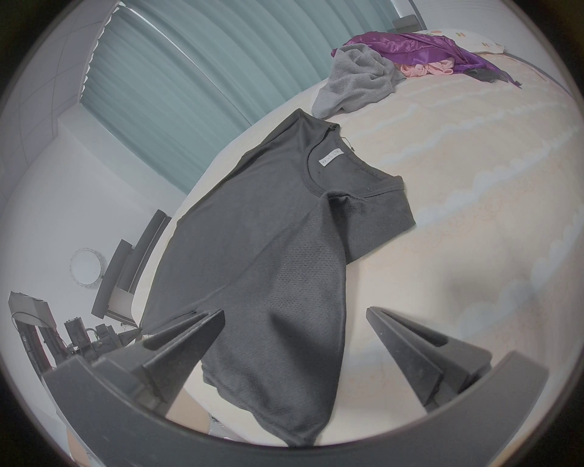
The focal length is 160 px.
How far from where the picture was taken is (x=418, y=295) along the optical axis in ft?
0.24

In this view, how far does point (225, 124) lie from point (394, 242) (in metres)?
1.87

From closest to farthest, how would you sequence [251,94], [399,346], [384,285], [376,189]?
1. [399,346]
2. [384,285]
3. [376,189]
4. [251,94]

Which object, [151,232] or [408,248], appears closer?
[408,248]

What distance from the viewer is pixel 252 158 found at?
0.35 m

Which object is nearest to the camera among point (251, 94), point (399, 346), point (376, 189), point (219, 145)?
point (399, 346)

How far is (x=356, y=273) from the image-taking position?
4.08 inches

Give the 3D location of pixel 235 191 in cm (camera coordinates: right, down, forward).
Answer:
(-11.7, -8.9, 31.6)

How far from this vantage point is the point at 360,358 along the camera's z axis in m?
0.07

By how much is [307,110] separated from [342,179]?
0.41 m

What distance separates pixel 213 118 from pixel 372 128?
1799 mm

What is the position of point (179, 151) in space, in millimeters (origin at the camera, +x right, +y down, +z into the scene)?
(-1456, -1065, 1640)

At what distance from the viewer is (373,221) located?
0.11m

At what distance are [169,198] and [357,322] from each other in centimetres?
283.2

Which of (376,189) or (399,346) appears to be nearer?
(399,346)

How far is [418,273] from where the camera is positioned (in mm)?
81

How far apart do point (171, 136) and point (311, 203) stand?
2287mm

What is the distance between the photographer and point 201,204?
1.452 ft

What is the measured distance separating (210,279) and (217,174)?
1.813 ft

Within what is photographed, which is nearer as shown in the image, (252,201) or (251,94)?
(252,201)

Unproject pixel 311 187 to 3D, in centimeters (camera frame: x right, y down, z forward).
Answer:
(2.3, -5.3, 17.9)

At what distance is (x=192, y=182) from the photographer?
209.4 centimetres

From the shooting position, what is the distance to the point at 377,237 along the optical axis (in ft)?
0.35
